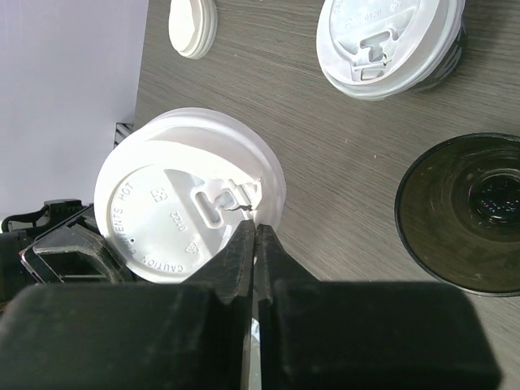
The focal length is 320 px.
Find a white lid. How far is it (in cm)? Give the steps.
Location: (193, 174)
Endpoints: (104, 236), (265, 144)
Size in pixels = sqrt((265 - 104)^2 + (236 - 144)^2) = 185 px
Physical size: about 8.7 cm
Depth = focal length * physical size / size in pixels = 320 * 8.7 / 185 = 15.0 cm
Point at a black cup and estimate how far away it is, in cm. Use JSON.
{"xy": [457, 201], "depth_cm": 25.2}
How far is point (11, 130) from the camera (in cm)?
58.4
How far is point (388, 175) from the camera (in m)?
0.296
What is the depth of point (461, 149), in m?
0.191
